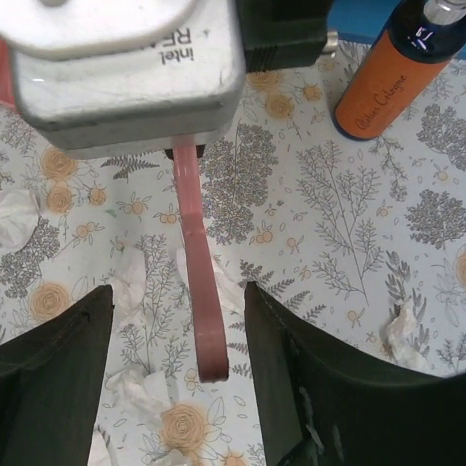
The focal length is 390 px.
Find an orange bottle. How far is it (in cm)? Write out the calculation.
Location: (382, 70)
Edge pixels: (376, 39), (429, 84)
Span in the image = √((429 − 376)² + (84 − 39)²) = 70 px
Physical span ≈ 5.4 cm
Distance from the camera = focal length × physical span ÷ span in the image = 390 × 5.4 ÷ 70 = 30.1 cm
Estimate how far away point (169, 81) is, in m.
0.066
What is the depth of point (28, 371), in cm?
7.0
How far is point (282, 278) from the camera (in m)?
0.377
